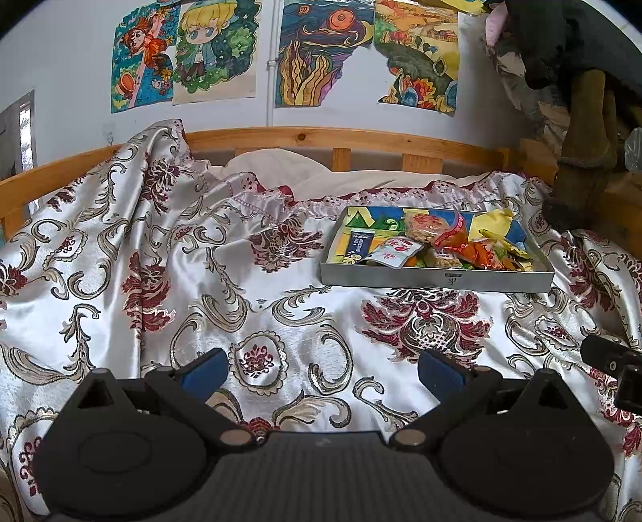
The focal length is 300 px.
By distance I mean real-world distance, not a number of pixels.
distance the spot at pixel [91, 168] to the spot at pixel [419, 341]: 68.4 cm
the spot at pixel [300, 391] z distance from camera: 24.9 cm
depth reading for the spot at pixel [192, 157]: 65.6 cm
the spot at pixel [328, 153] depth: 72.5 cm
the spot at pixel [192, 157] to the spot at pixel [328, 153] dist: 35.0 cm
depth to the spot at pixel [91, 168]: 45.4 cm
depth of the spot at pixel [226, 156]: 71.1 cm
